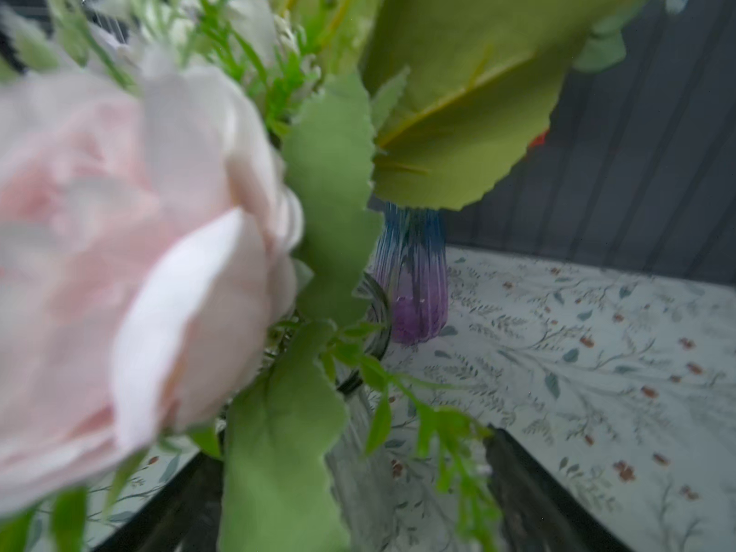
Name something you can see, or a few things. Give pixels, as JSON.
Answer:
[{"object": "clear glass vase", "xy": [362, 473]}]

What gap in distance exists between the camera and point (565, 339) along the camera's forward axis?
16.01 inches

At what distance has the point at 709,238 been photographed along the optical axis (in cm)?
47.7

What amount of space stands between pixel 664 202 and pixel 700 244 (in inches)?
3.54

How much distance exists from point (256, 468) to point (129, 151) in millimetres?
68

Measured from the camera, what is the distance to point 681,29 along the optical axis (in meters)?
0.369

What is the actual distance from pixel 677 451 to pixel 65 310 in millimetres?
448

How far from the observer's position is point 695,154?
0.428 m

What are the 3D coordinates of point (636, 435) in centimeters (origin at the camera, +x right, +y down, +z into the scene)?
(26.5, 14.7, 31.2)

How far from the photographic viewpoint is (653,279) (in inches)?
19.24

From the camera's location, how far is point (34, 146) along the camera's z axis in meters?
0.048

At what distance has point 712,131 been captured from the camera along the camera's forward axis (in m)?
0.410

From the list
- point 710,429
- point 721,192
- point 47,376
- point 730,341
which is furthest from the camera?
point 721,192

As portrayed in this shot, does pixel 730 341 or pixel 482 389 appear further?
pixel 730 341

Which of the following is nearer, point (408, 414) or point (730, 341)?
point (408, 414)

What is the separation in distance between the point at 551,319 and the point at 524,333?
0.051 meters

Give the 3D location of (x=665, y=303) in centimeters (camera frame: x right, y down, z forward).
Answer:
(42.5, 3.6, 44.8)

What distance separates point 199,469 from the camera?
0.074 meters
